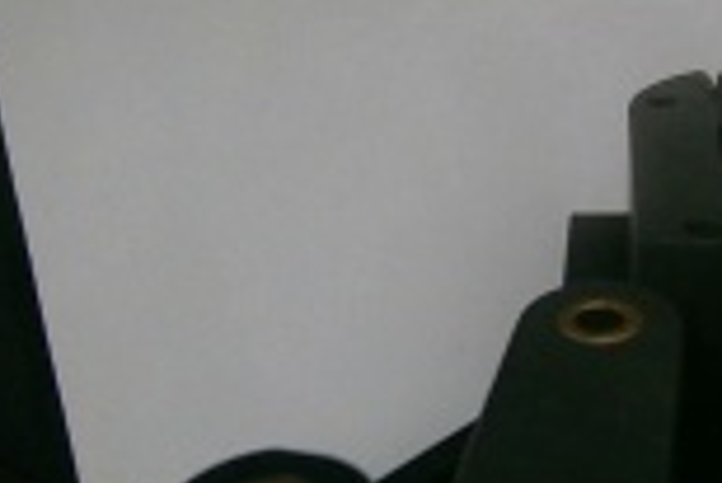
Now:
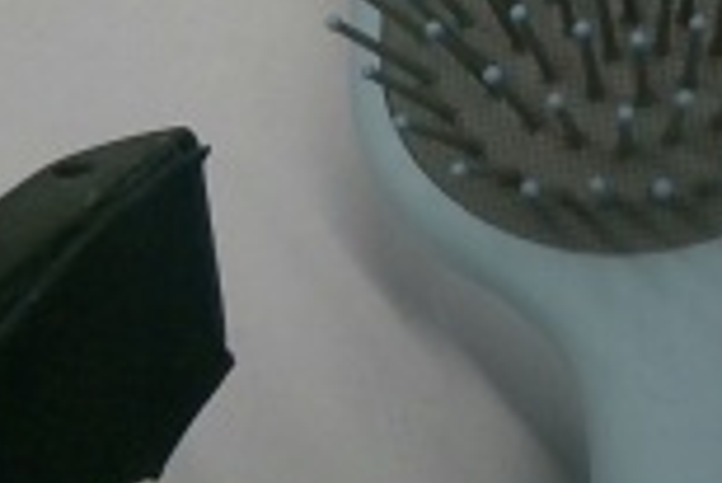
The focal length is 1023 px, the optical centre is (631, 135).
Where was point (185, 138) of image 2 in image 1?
on the gripper
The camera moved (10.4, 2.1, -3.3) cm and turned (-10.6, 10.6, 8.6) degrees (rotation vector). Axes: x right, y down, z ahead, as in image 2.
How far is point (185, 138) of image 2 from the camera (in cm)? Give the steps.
Match in image 1: it moves with the camera, so can't triangulate
Estimated depth: about 8.5 cm
